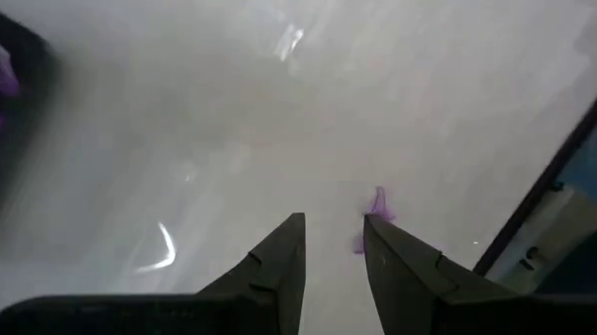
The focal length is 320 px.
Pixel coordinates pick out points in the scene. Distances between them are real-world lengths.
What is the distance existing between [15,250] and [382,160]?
23.1 centimetres

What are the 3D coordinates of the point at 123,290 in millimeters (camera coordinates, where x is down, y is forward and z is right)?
(80, 209, -114)

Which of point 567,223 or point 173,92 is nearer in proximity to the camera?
point 173,92

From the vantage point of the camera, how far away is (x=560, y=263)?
0.931ft

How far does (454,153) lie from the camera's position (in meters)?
0.23

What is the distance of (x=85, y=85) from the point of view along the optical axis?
0.17 metres

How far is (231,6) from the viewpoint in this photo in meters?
0.17

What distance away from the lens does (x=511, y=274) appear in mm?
279

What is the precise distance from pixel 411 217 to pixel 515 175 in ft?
0.31

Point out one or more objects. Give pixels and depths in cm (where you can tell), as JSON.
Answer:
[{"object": "desk", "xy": [284, 120], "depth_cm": 19.8}, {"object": "purple trinket", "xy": [376, 209]}]

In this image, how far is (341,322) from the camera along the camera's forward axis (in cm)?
25.8

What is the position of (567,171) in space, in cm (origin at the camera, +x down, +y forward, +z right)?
(0.3, 25.7, 22.3)

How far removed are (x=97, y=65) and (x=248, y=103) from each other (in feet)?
0.26

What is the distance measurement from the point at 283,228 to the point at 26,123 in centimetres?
16.0

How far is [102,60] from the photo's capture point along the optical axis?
0.553 ft

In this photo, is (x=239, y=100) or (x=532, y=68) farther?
(x=532, y=68)

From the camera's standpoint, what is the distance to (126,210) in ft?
0.64

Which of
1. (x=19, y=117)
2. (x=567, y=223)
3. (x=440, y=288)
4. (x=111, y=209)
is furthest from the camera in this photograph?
(x=567, y=223)
